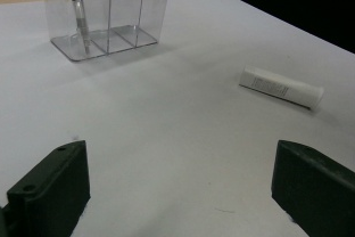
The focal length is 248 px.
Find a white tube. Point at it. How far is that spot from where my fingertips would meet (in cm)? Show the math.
Where the fingertips would meet: at (182, 153), depth ≈ 11.4 cm
White tube: at (281, 88), depth ≈ 27.7 cm
Forward = object depth - fingertip depth = 27.7 - 11.4 = 16.3 cm
Right of the fingertips ≈ 12.6 cm
Down from the fingertips ≈ -6.2 cm
Distance = √(forward² + right² + down²) = √(16.3² + 12.6² + (-6.2)²) = 21.5 cm
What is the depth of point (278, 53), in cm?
38.7
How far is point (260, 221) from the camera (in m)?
0.170
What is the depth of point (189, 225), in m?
0.159
